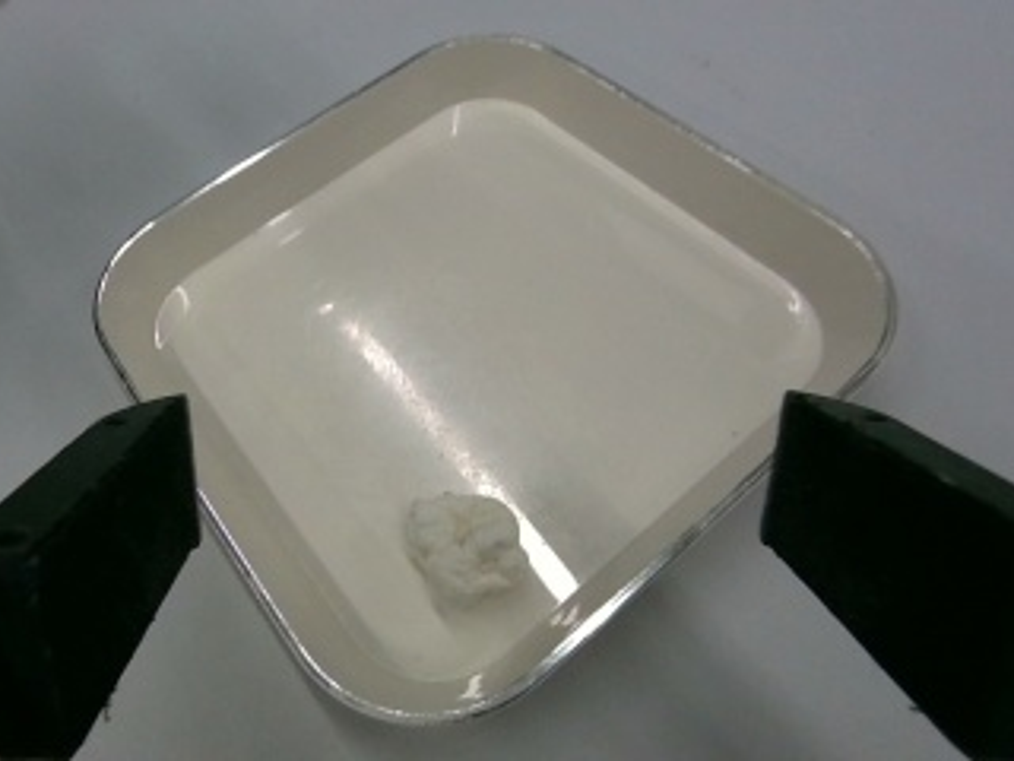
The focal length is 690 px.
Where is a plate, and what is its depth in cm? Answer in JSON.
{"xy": [492, 271], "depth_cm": 18.2}
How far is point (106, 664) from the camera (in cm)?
7.1
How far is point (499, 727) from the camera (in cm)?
13.1
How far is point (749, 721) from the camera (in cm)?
12.5
